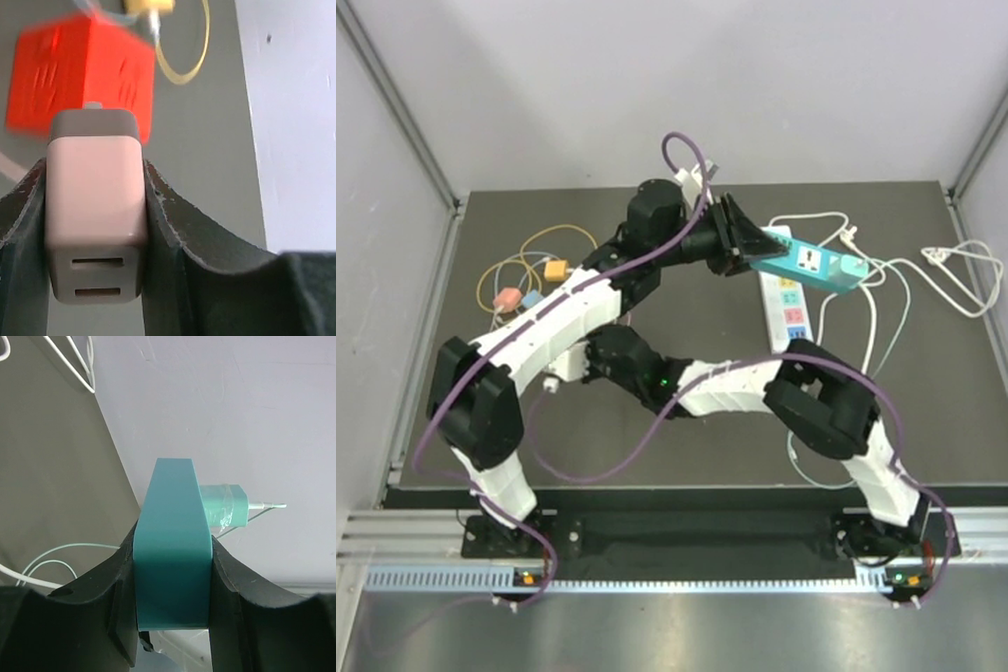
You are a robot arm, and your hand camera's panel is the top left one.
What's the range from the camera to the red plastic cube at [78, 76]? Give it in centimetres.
About 20.7 cm.

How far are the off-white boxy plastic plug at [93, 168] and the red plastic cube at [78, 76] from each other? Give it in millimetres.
About 100 mm.

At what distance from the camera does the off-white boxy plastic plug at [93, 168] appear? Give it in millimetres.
About 113 mm.

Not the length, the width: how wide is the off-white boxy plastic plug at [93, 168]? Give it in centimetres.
About 2.6 cm.

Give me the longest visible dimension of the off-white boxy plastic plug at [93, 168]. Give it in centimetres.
About 5.8 cm.

